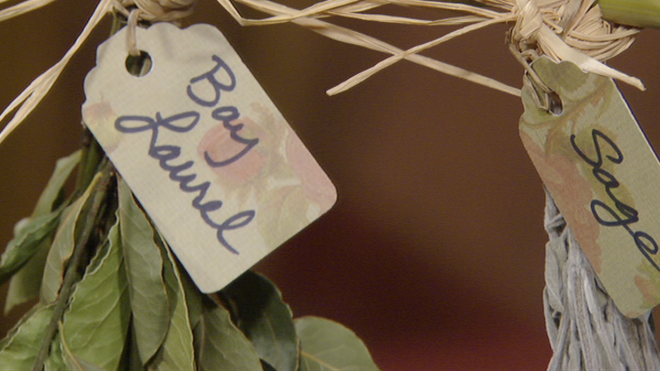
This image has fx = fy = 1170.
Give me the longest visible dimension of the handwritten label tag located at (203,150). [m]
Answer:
About 0.070 m.
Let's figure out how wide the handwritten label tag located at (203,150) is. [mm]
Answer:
43 mm or so.
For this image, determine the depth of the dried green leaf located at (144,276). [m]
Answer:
Depth: 0.322 m.
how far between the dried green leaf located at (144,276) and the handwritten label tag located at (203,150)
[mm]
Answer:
Roughly 41 mm.
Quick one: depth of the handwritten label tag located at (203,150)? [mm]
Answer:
Somewhere near 311 mm.
